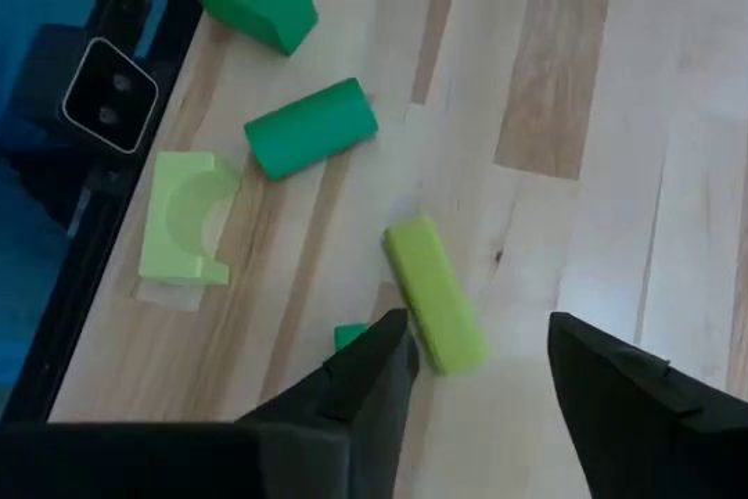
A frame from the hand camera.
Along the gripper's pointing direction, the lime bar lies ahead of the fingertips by 9.6 cm.
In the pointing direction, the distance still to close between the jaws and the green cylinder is 13.0 cm.
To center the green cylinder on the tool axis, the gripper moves 7.4 cm to the left and 3.6 cm up.
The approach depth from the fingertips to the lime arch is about 11.6 cm.
